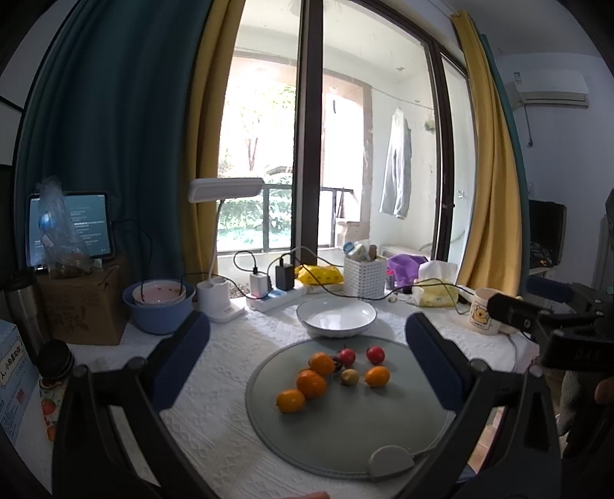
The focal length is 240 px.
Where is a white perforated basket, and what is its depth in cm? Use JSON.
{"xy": [363, 278], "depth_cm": 59.0}
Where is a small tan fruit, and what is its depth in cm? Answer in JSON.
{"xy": [350, 376], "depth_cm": 30.4}
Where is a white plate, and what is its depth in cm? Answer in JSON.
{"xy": [327, 316], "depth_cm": 52.8}
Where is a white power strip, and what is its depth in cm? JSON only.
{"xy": [278, 297], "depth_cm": 59.0}
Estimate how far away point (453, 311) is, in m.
0.510
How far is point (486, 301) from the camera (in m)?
0.383
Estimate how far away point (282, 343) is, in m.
0.428
